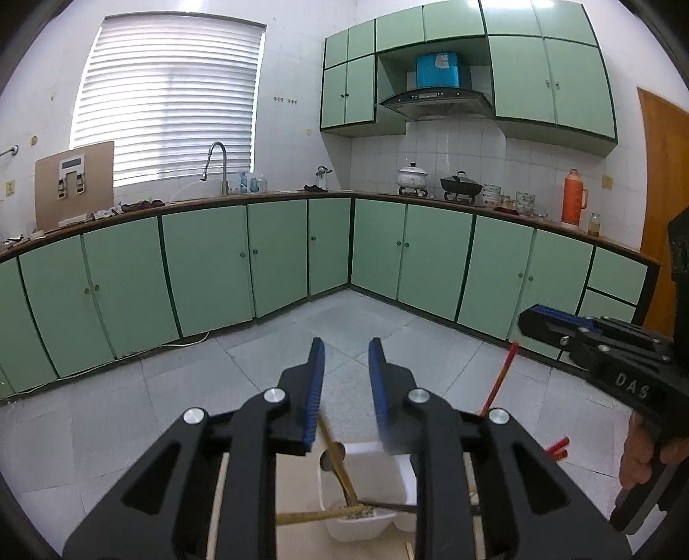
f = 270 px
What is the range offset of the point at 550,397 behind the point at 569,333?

0.84 m

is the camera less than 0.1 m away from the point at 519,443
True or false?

True

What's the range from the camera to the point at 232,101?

1.52 m

